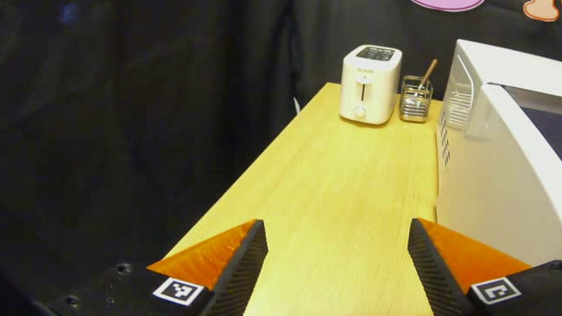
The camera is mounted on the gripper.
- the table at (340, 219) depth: 38.6 cm.
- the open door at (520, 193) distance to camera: 15.1 cm.
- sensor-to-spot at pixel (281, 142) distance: 54.2 cm.
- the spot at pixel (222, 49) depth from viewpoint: 58.4 cm.
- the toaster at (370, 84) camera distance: 53.6 cm.
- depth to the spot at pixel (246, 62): 71.3 cm.
